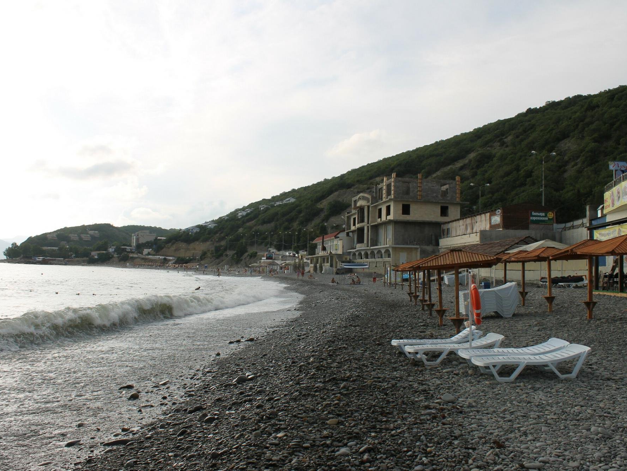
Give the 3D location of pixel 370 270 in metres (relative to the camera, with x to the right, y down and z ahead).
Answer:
(7.27, 4.43, 55.96)

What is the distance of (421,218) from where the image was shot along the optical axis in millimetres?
53210

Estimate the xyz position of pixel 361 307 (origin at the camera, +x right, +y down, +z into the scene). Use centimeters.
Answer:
(191, 292, 1767)

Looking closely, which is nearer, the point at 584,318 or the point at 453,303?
the point at 584,318

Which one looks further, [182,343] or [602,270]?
[602,270]

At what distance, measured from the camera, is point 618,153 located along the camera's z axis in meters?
55.5

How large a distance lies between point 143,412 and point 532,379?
5.31m

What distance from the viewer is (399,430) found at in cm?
434

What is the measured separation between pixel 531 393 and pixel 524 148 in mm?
79284

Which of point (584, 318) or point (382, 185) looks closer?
point (584, 318)

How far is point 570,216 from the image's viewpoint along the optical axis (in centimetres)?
5174

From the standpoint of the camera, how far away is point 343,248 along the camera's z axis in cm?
6769

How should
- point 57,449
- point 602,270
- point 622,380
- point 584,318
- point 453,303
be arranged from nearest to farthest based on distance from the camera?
point 57,449
point 622,380
point 584,318
point 453,303
point 602,270

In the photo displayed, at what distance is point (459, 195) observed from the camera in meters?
53.9

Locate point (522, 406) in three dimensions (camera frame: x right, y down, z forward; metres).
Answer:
(2.35, 1.93, 5.00)

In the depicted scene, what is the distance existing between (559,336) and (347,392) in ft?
18.5

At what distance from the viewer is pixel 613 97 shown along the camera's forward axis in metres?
68.1

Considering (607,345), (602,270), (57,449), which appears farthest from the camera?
(602,270)

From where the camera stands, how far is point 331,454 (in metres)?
3.82

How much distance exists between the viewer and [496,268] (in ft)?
100

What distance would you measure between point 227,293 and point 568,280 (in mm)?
20782

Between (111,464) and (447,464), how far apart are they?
316 cm

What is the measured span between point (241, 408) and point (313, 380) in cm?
123
